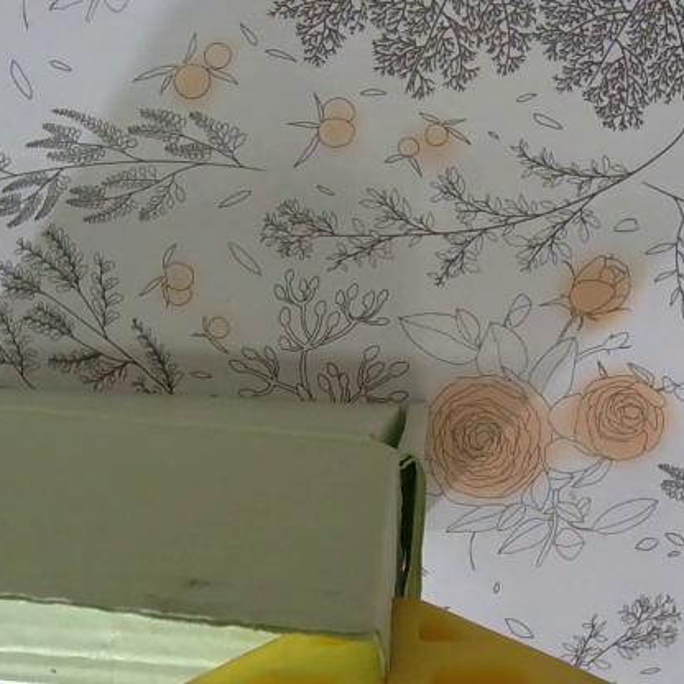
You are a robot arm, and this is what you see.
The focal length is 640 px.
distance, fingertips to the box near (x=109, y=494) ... 4.5cm
